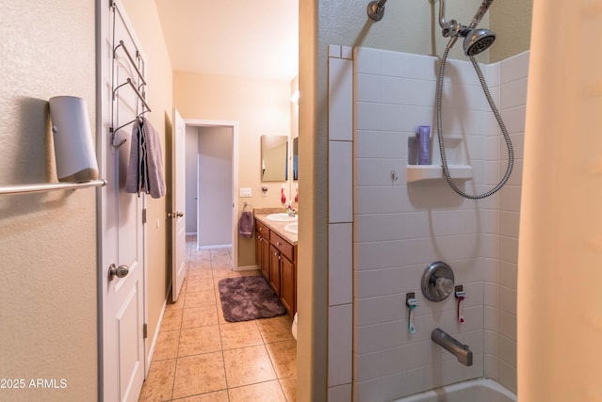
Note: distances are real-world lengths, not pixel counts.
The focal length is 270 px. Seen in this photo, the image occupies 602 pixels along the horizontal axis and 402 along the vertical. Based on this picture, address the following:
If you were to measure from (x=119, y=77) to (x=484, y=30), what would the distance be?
1.58 metres

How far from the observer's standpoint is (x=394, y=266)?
1166 mm

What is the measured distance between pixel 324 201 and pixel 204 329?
2.04m

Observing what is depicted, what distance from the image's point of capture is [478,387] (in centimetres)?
130

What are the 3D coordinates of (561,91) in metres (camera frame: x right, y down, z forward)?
(0.24, -0.10, 0.25)

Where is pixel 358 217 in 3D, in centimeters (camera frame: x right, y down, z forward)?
(24, 7, 112)

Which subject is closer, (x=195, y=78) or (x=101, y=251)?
(x=101, y=251)

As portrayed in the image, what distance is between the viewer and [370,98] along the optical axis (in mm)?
1110

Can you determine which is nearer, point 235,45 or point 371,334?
point 371,334

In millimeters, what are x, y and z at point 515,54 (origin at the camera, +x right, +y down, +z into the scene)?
(977, -668, 1237)

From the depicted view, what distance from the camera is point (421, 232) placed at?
1.21 meters

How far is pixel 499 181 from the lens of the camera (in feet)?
4.26

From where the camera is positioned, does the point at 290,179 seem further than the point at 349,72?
Yes

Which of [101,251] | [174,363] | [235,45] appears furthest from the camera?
[235,45]

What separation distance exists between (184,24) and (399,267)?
2889mm

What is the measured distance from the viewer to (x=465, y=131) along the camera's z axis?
127 centimetres

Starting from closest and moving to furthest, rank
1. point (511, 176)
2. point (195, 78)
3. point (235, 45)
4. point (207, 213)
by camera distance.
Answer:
point (511, 176)
point (235, 45)
point (195, 78)
point (207, 213)

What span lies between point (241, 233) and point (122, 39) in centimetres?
283

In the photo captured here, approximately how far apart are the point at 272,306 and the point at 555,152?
116 inches

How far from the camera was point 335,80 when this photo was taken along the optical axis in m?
1.09

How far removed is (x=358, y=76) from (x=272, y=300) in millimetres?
2584

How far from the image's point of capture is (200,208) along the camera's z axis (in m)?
5.45

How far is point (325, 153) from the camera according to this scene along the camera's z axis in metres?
1.10
